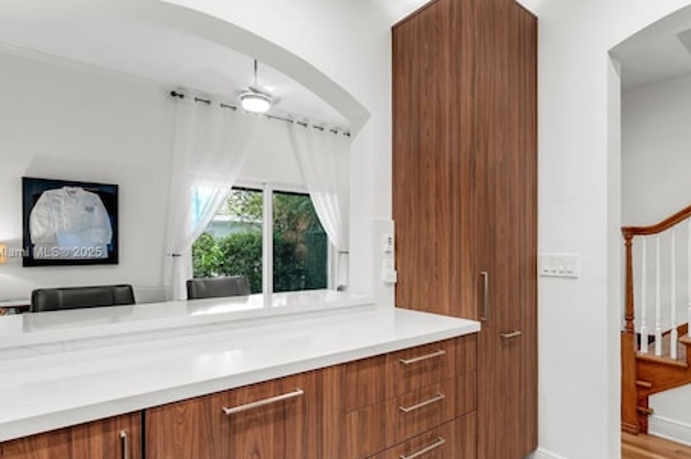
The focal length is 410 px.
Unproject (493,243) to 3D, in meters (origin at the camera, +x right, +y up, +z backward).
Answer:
(0.72, -0.07, -1.89)

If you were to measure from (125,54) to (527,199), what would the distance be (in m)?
3.38

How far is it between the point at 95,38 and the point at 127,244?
1.73 m

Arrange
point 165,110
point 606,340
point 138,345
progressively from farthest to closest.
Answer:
point 165,110 → point 606,340 → point 138,345

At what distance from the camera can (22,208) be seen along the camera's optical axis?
3.66 m

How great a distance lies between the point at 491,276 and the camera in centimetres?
187

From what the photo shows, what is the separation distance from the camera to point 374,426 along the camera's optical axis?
1.39 m

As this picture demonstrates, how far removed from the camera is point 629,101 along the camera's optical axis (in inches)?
136

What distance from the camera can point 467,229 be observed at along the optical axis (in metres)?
1.84

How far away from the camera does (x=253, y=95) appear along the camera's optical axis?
3.45m

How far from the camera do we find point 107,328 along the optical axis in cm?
148

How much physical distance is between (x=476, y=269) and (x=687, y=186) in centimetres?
256

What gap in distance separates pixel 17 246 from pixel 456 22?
3778mm

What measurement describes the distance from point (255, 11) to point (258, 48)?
0.48 feet

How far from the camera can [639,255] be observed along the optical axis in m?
3.27

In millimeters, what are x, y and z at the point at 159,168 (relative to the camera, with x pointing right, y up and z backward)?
(-1776, 578, -4288)

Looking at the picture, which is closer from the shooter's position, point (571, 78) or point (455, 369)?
point (455, 369)

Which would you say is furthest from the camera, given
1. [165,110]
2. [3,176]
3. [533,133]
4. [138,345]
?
[165,110]

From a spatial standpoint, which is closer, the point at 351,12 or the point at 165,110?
the point at 351,12

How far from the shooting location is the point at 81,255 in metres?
3.86

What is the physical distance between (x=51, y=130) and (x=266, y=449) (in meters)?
3.74

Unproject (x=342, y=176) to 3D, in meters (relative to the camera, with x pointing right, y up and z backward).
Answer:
(0.00, 0.67, -5.36)
